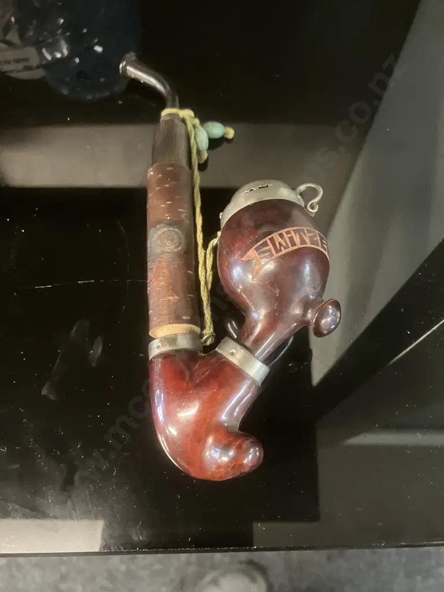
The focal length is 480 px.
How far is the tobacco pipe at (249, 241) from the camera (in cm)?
23.2
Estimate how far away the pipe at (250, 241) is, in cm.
23.2
